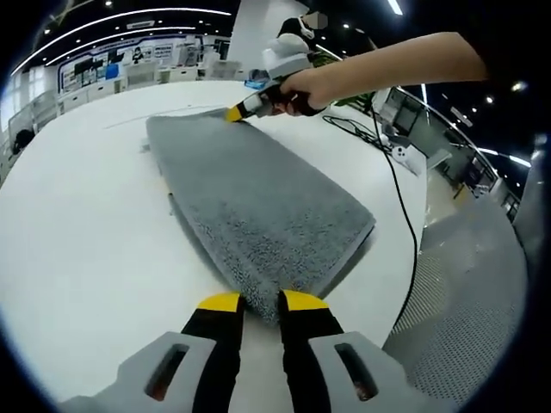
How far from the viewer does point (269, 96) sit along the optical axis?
247 millimetres

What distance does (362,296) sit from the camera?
0.142 metres

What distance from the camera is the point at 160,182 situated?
0.597ft

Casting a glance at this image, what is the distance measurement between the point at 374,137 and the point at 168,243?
814 mm

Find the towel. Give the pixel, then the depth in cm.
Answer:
(258, 206), 16.8 cm

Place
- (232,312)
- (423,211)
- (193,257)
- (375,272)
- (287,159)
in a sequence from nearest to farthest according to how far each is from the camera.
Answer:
1. (232,312)
2. (193,257)
3. (375,272)
4. (287,159)
5. (423,211)

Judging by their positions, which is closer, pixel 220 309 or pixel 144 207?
pixel 220 309

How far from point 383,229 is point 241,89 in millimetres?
846

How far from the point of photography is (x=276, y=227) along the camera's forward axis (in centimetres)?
15.5

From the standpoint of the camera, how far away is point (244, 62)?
239.6cm

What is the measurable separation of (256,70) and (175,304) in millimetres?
1106

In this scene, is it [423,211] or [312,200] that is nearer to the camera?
[312,200]

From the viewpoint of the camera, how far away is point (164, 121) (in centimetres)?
24.9

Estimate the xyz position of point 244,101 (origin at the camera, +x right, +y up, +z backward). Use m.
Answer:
(-0.045, 0.182, -0.267)

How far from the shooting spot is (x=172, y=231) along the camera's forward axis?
0.475ft

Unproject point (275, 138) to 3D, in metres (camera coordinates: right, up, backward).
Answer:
(0.007, 0.139, -0.339)

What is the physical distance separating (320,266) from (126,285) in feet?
0.507

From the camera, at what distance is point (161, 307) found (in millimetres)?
98
